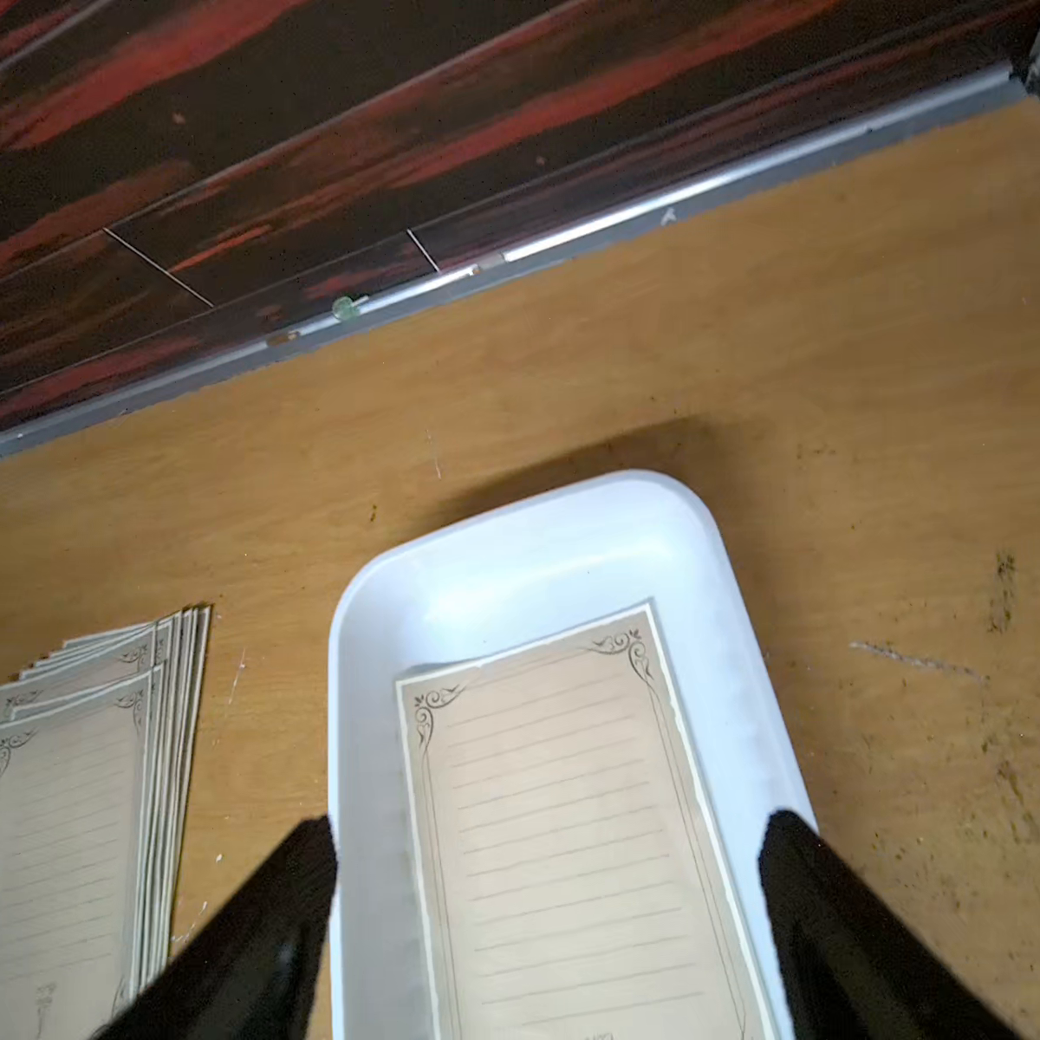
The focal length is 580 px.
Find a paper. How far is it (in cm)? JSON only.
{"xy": [582, 919], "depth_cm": 32.8}
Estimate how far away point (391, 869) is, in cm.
35.4
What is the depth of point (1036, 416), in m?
0.335
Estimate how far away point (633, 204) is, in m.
0.491
